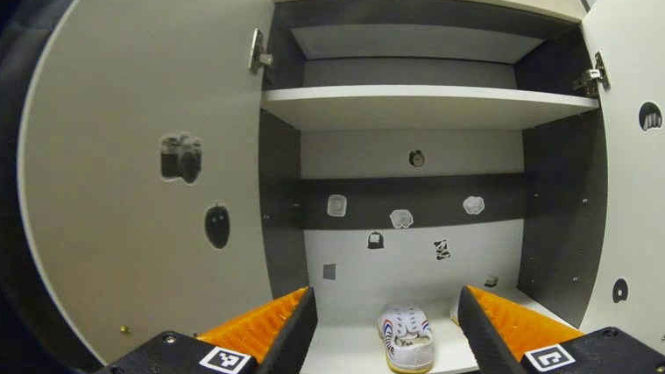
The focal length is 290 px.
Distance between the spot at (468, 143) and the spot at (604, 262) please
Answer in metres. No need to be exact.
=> 0.39 m
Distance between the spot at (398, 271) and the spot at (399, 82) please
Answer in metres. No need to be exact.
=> 0.48 m
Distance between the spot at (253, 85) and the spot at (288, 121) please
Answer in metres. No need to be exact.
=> 0.15 m
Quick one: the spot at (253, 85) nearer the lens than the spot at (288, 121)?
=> Yes
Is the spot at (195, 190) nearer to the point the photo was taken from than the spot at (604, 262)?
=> Yes
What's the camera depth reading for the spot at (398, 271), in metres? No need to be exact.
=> 0.61 m
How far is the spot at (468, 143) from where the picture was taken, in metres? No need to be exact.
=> 0.54 m
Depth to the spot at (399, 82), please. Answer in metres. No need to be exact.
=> 0.56 m
